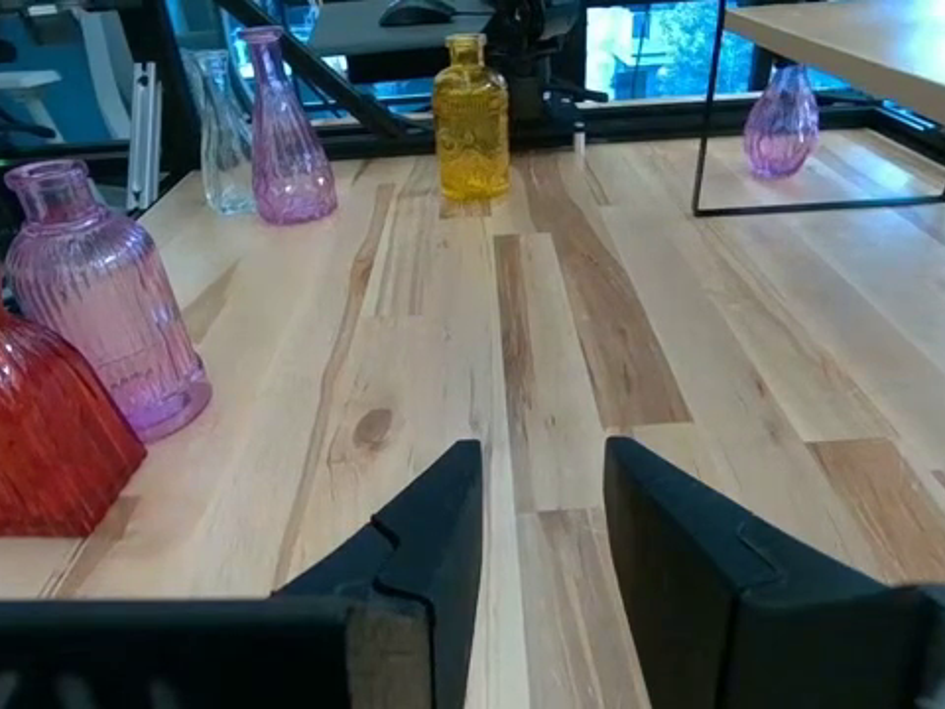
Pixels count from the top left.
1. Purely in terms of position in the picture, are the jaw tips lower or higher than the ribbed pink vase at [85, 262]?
In the picture, the jaw tips appear lower than the ribbed pink vase at [85, 262].
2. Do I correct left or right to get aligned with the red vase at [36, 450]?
Left for the red vase at [36, 450].
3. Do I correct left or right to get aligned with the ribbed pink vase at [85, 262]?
Left for the ribbed pink vase at [85, 262].
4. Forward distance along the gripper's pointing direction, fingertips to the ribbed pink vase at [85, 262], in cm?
The ribbed pink vase at [85, 262]: 17.1 centimetres.
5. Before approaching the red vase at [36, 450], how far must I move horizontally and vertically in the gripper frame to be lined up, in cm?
Go 18.7 centimetres to the left and 6.6 centimetres down.
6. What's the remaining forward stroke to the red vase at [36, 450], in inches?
4.9 inches along the approach axis.
